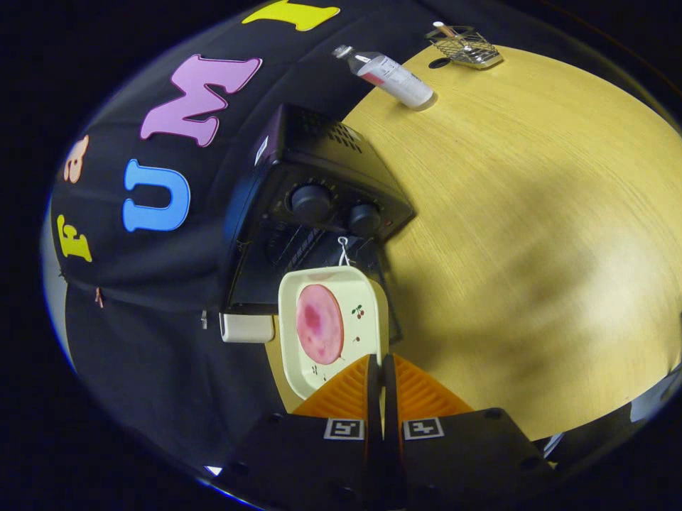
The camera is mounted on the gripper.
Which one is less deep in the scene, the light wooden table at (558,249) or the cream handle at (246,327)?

The light wooden table

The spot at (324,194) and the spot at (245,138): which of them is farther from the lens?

The spot at (245,138)

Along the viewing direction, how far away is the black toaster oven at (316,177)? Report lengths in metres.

~0.195 metres

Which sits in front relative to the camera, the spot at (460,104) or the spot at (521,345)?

The spot at (521,345)

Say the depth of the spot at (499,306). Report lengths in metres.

~0.187 metres

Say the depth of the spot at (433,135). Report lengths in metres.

~0.285 metres

